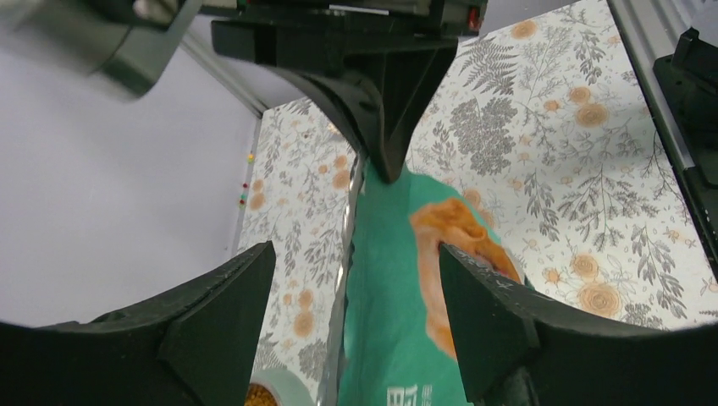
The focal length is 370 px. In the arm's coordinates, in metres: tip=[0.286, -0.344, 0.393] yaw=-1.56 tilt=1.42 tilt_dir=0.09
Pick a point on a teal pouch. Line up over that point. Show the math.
Teal pouch: pixel (405, 223)
Spot straight below the gripper: (411, 293)
Offset right in the picture ≈ 0.000 m
Offset up in the picture ≈ 0.041 m
Picture right, in the arm's axes = (cos(yaw), sin(yaw)) = (cos(-1.56), sin(-1.56)) = (0.011, -1.000)
Picture up, in the arm's axes = (-sin(yaw), cos(yaw)) = (1.000, 0.011)
Move = offset right · picture right + offset up · picture up = 0.000 · (0.011, -1.000) + 0.041 · (1.000, 0.011) = (0.041, 0.000) m
Target = tip + move = (0.286, -0.344) + (0.041, 0.000) = (0.327, -0.344) m
Length of the move = √(0.041² + 0.000²) = 0.041 m
Lined up before the move (within 0.02 m)? 0.041 ≥ 0.02, so no
